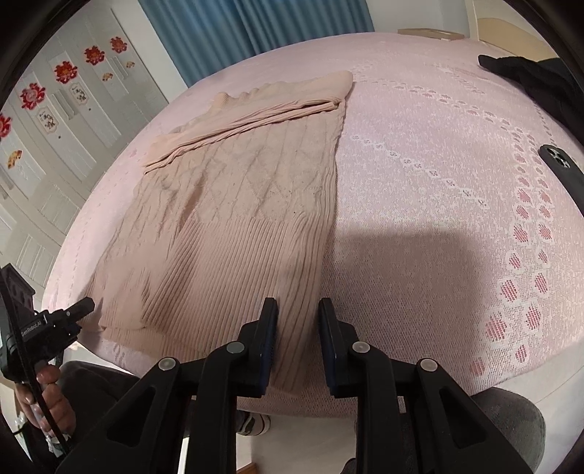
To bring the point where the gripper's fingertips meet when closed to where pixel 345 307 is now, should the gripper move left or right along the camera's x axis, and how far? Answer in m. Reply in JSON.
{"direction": "right", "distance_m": 0.026}

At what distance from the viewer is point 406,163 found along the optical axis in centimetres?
17.0

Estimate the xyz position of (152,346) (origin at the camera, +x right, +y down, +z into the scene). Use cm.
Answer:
(-11.3, 7.7, 13.7)

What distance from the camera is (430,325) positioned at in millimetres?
100

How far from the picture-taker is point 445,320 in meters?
0.098

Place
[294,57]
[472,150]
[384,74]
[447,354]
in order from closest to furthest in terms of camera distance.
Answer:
[447,354] < [472,150] < [384,74] < [294,57]

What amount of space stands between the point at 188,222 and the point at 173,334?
10.5cm

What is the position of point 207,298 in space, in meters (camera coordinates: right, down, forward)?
(-0.061, 0.034, 0.143)

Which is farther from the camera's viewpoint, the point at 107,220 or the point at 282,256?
the point at 107,220

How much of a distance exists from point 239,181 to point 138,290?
0.477 ft

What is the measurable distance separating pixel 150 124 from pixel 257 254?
1.151 metres

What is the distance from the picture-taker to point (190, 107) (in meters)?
0.598

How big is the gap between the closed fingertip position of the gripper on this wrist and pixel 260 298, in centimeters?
2.4

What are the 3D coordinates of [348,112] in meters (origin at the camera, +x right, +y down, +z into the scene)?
(0.066, -0.175, 0.246)

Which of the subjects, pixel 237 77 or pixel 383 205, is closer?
pixel 383 205

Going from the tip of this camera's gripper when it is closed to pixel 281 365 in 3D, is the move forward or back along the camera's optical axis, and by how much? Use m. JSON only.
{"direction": "back", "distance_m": 0.025}

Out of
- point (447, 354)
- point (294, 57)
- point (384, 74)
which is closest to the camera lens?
point (447, 354)

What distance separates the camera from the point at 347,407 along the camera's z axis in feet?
0.304

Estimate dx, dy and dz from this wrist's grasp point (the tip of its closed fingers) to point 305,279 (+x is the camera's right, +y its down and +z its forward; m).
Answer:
(0.004, -0.018, 0.001)

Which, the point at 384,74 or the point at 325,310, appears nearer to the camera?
the point at 325,310

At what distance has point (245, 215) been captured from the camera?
0.177m

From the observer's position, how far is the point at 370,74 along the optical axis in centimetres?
32.8

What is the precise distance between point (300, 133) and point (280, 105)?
0.079 m

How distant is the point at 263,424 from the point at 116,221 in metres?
0.591

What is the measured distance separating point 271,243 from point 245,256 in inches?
0.81

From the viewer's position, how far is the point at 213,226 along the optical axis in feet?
0.595

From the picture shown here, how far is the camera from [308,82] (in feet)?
1.111
